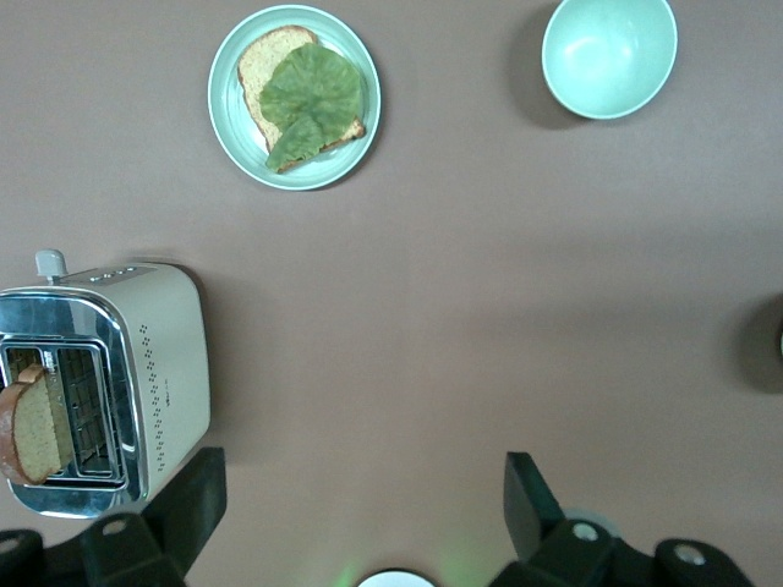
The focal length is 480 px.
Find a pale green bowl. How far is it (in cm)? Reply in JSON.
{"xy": [611, 55], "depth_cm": 51.8}
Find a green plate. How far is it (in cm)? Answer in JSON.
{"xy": [234, 122], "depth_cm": 55.3}
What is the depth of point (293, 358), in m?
0.63
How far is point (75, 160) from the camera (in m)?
0.58
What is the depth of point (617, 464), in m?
0.64
